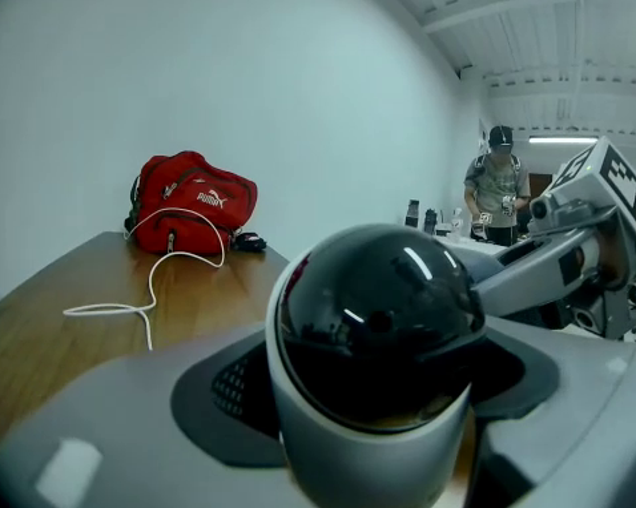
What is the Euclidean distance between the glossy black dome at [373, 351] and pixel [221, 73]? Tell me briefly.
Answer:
They're about 39.5 inches apart.
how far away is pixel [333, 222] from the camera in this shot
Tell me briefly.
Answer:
I'd say 42.6 inches.
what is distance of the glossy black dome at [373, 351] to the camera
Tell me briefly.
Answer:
Around 3.1 inches.
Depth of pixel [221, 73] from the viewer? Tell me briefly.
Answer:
Looks like 23.8 inches.
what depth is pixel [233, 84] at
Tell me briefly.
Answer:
Estimated at 25.3 inches.
